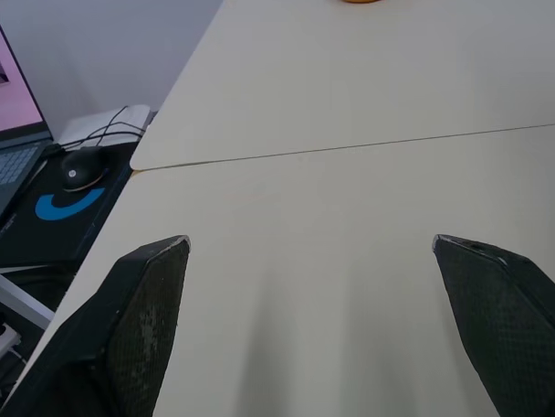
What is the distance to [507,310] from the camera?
2.69 inches

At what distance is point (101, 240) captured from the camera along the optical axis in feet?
0.704

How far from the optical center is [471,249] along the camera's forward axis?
8.3 centimetres

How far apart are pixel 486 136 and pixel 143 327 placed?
0.660 ft

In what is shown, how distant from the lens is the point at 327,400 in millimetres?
125

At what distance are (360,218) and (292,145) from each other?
7.7 cm

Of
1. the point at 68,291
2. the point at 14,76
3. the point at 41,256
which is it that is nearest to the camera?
the point at 68,291

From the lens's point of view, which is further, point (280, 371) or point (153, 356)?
point (280, 371)

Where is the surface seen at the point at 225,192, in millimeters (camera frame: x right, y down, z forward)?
(-31, -10, 217)

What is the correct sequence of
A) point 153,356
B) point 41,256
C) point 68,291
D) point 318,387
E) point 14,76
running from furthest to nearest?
point 14,76 > point 41,256 > point 68,291 > point 318,387 > point 153,356

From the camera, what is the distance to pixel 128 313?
0.204 feet

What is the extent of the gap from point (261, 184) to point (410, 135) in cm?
9.2

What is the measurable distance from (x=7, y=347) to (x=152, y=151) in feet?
2.792

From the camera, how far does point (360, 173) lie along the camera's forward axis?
20.0 cm

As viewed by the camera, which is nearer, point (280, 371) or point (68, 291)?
point (280, 371)

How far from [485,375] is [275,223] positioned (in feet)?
0.409

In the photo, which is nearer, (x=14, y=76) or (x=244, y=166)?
(x=244, y=166)

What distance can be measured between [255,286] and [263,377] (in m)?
0.040

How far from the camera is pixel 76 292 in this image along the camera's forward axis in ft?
0.622

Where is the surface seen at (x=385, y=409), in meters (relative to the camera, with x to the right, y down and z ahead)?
(0.036, 0.067, 0.118)

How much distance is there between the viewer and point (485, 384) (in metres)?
0.077

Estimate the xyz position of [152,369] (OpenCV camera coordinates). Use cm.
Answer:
(-2.5, 3.2, 7.2)

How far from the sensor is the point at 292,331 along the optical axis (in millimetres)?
145
